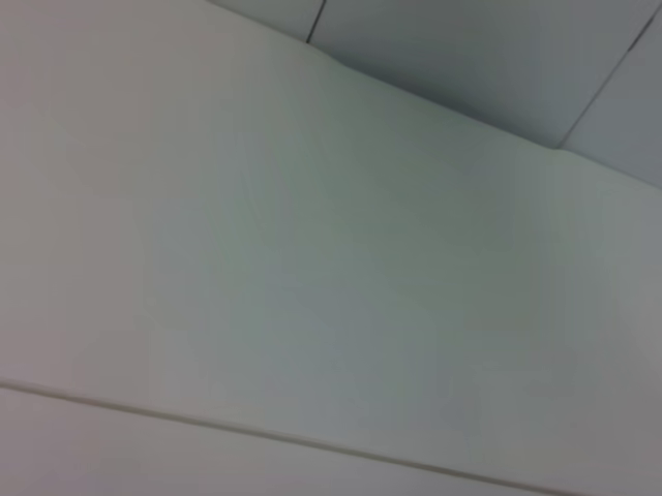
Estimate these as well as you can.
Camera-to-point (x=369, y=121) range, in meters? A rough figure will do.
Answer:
0.67 m
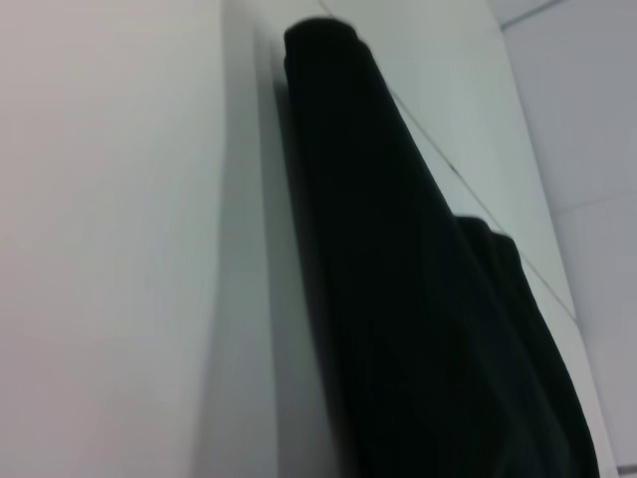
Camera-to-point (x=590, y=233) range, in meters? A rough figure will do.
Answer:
0.93 m
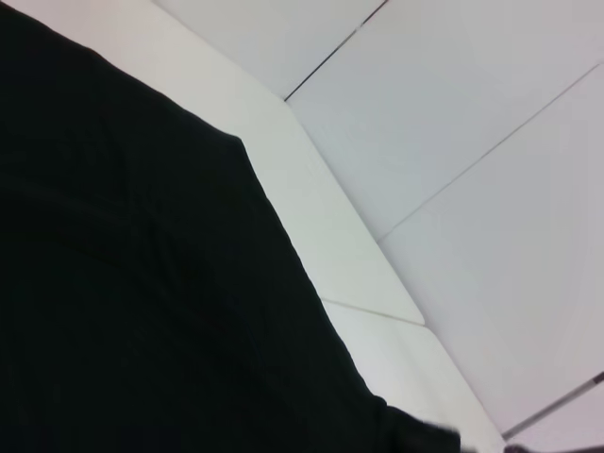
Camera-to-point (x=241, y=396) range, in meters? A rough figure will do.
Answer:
0.43 m
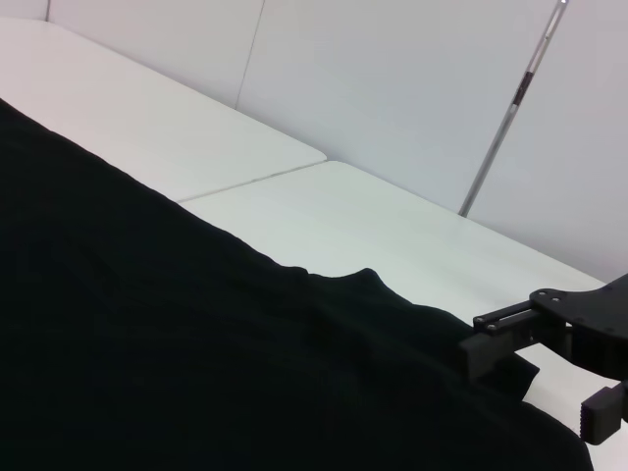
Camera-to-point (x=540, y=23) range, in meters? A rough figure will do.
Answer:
0.72 m
